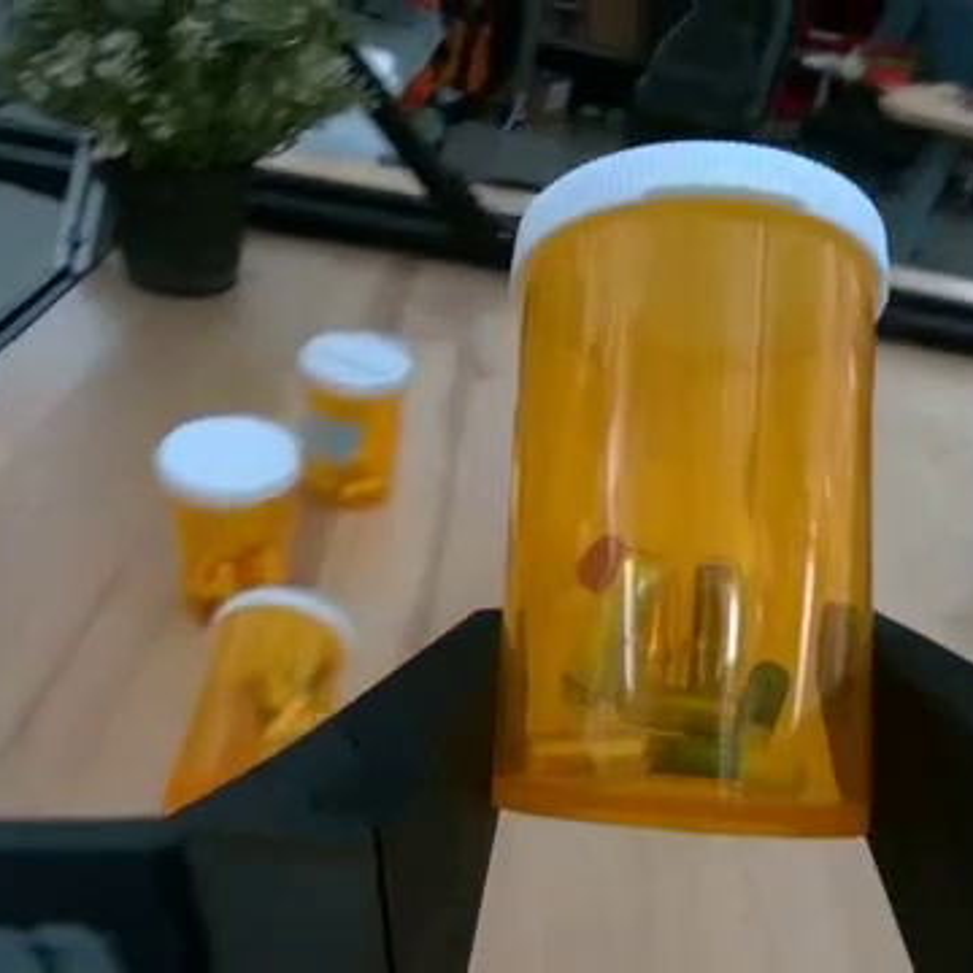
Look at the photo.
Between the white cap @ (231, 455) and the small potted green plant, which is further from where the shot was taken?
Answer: The small potted green plant
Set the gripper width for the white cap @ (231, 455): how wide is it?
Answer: 4.5 cm
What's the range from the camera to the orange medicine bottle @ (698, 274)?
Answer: 8.8 cm
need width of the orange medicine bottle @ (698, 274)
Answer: 3.7 cm
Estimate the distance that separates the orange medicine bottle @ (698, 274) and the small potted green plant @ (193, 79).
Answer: 40.2 cm
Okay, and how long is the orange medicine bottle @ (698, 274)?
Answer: 6.7 cm
